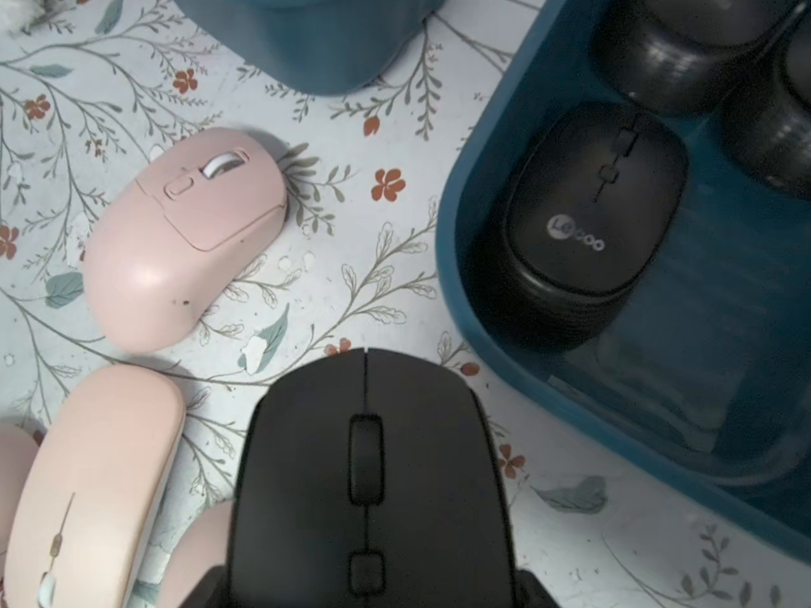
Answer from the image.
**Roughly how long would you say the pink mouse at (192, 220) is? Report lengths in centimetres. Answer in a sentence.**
The longest visible dimension of the pink mouse at (192, 220) is 10.5 cm.

